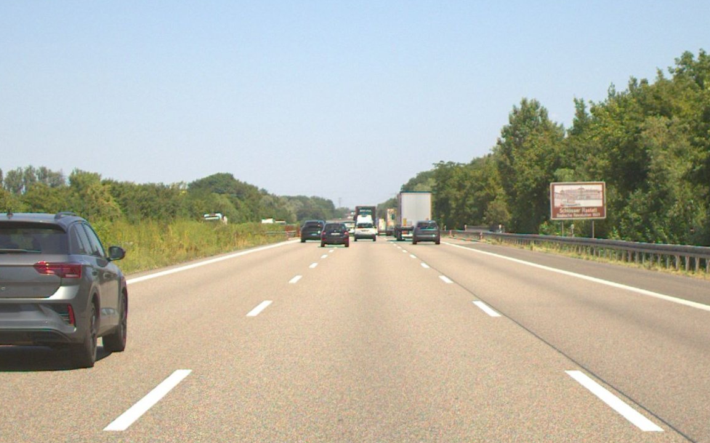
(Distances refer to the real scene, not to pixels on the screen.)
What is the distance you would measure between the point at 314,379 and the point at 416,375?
1.02m

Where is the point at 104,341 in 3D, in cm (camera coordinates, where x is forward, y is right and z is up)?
(2106, -250, -119)

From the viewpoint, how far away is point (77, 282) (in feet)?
62.0

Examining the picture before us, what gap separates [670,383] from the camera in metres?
19.2

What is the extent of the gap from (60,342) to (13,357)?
0.43m

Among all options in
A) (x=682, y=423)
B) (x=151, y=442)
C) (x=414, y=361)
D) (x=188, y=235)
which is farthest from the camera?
(x=188, y=235)

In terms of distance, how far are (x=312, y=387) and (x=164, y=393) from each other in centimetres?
150

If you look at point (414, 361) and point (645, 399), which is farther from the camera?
point (414, 361)

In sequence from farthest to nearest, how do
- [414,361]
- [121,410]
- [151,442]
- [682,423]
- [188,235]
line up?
[188,235] > [414,361] > [121,410] > [682,423] > [151,442]

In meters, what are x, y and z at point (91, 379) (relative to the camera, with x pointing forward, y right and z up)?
(19.41, -2.42, -1.44)

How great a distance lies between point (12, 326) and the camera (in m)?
18.5

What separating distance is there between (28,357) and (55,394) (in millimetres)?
1257

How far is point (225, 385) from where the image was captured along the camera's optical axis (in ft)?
61.7

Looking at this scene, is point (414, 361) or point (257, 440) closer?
point (257, 440)

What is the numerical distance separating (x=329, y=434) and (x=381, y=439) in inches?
21.4

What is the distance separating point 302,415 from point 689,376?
214 inches

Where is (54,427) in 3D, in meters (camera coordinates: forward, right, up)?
(15.07, -2.14, -1.46)

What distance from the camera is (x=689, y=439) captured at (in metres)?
14.4

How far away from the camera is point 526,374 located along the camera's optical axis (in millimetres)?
20192

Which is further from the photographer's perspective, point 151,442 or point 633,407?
point 633,407

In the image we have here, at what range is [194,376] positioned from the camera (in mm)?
19552

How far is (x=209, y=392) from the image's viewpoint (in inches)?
708

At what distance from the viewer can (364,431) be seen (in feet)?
48.8
